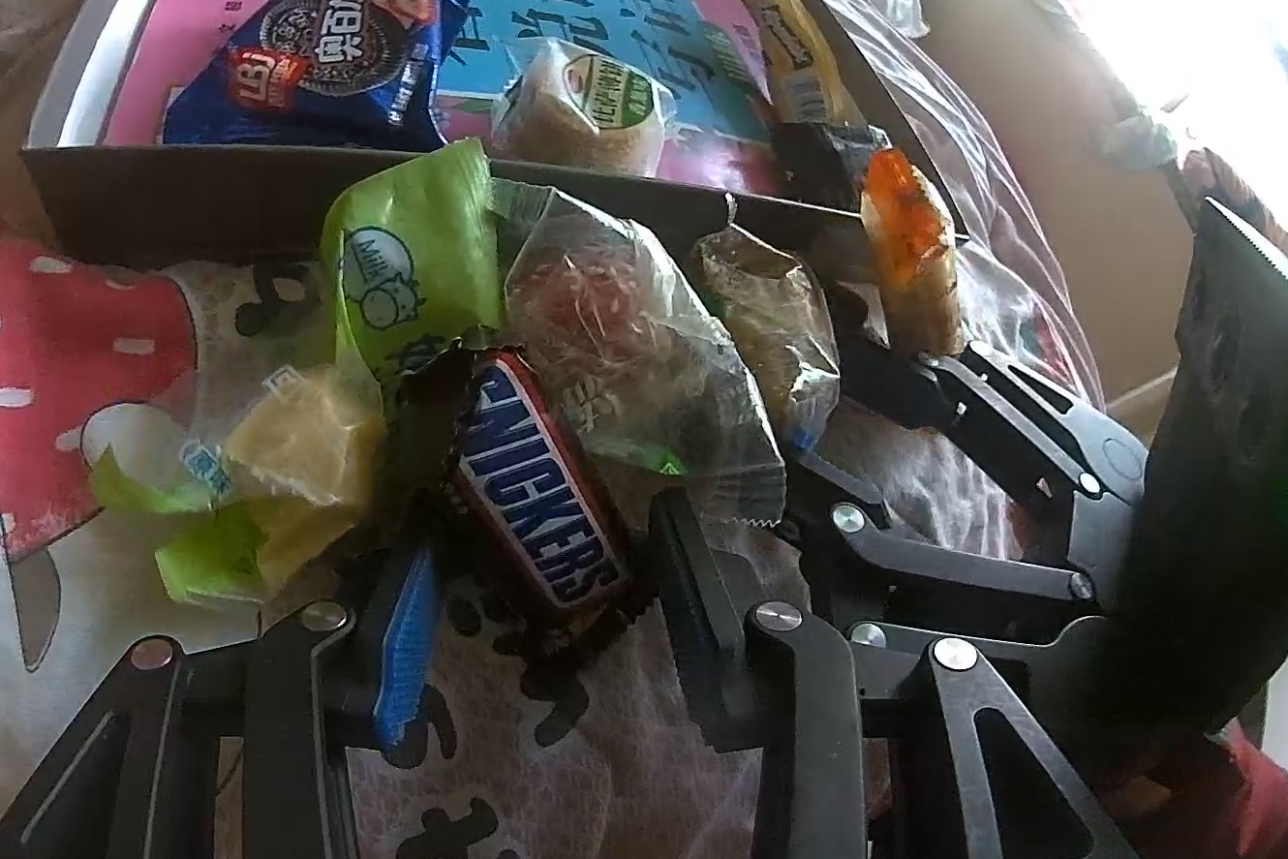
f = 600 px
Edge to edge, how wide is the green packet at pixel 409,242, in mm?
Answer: Approx. 30mm
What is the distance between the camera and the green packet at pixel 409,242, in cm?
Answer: Approx. 10.1cm
